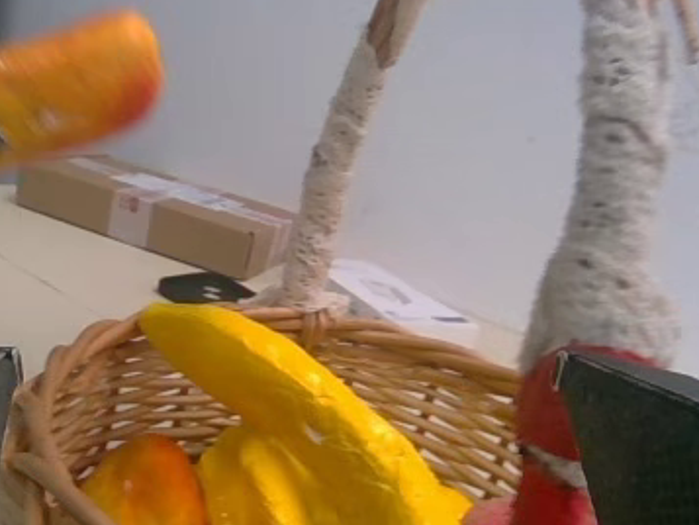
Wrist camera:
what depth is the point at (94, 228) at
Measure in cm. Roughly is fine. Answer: around 76 cm
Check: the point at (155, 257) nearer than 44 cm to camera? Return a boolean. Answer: false
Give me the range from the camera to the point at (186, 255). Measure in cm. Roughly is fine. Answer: around 74 cm
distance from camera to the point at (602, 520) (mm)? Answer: around 93 mm
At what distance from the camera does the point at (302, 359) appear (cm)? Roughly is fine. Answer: around 25 cm
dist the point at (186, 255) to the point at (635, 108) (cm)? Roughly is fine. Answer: around 64 cm
